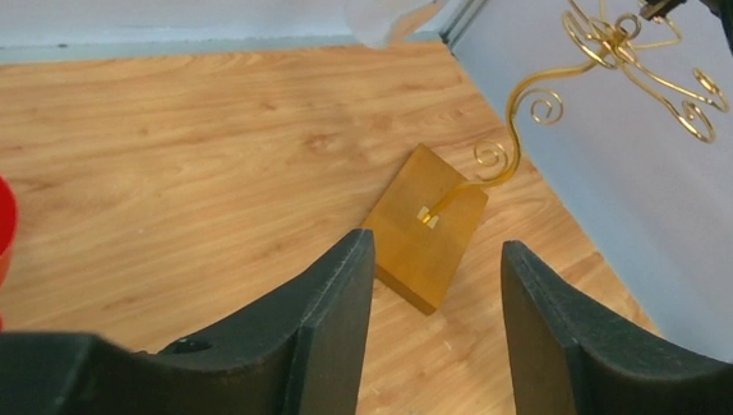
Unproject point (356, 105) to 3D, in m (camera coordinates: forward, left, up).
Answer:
(0.744, 0.011, 0.138)

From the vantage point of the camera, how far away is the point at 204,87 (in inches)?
25.14

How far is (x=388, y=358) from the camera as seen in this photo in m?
0.557

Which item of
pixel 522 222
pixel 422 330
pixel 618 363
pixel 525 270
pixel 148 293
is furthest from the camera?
pixel 522 222

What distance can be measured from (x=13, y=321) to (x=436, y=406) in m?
0.361

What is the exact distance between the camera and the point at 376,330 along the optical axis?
1.865ft

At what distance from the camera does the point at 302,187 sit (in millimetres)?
624

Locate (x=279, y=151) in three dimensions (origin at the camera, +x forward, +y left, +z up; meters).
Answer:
(0.638, 0.097, 0.064)

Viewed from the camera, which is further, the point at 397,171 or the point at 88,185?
the point at 397,171

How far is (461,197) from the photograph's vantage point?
2.330 ft

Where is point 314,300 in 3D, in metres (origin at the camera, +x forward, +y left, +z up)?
(0.098, 0.009, -0.016)

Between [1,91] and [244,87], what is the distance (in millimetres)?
231

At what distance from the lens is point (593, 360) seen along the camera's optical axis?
0.213 feet

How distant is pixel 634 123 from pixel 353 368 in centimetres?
81.2

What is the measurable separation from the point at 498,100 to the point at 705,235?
410 millimetres

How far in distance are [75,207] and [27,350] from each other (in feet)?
1.692

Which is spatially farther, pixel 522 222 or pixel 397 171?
pixel 522 222

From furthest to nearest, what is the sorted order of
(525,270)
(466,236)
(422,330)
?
(466,236) → (422,330) → (525,270)

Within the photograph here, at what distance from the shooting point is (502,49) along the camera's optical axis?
936 millimetres

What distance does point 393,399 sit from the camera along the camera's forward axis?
53.4 centimetres

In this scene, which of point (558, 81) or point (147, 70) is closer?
point (147, 70)

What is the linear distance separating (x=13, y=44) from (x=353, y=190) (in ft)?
1.200

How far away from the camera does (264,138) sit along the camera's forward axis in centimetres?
63.8
